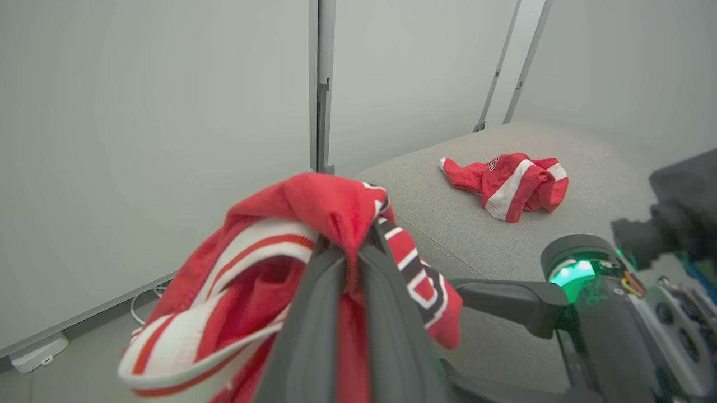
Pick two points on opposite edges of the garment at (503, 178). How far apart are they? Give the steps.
Physical span ~ 11.9 cm
Opposite edges: (502, 154), (507, 222)
Span in the image = sqrt((507 - 502)**2 + (222 - 154)**2) = 68 px
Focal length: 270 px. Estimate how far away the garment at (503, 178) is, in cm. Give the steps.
Depth = focal length * physical span / span in the image = 270 * 11.9 / 68 = 47.2 cm
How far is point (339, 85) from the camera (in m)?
0.77
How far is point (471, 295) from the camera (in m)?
0.14
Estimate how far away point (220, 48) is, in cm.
53.3
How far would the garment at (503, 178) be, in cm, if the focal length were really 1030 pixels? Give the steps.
Depth = focal length * physical span / span in the image = 1030 * 11.9 / 68 = 180.2 cm
